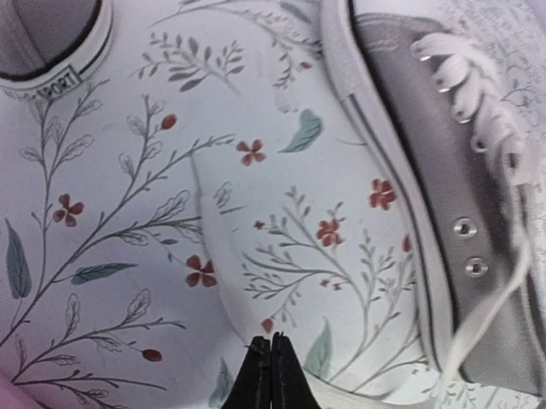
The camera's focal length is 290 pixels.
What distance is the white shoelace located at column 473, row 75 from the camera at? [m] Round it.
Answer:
It's 0.10 meters away.
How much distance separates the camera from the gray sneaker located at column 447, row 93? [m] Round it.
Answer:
Close to 0.10 meters.
